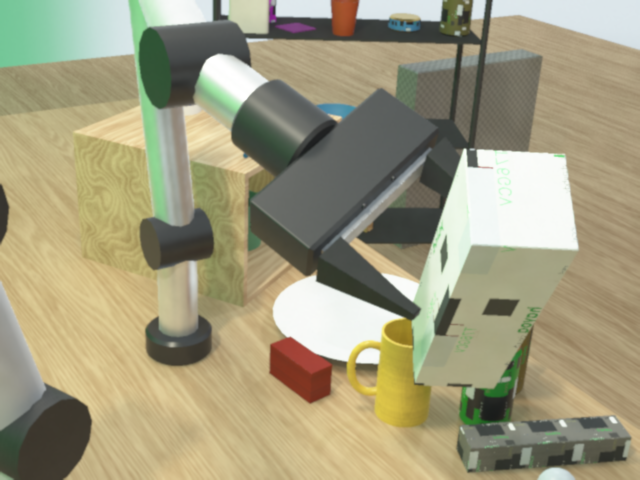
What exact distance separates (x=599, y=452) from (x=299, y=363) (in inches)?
14.10

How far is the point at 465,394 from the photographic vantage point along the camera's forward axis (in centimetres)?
106.6

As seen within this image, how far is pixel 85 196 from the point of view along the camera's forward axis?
4.509ft

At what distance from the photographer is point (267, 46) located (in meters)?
5.78

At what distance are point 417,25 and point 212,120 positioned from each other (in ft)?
3.86

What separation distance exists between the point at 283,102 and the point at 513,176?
20.3cm

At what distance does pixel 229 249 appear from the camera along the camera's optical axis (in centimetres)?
128.2

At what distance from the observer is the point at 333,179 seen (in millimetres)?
678

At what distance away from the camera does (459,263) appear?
1.910ft

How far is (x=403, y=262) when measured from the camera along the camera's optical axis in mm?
3146

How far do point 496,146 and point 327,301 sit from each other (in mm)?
2104

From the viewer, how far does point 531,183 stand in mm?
574

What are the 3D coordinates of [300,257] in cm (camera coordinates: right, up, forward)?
(-1.4, -1.3, 66.5)

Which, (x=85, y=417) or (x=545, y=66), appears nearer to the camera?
(x=85, y=417)

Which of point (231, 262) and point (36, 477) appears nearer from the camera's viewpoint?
point (36, 477)

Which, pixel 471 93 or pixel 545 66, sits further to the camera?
pixel 545 66

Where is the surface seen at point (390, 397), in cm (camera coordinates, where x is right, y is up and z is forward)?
(8.2, -18.3, 106.3)
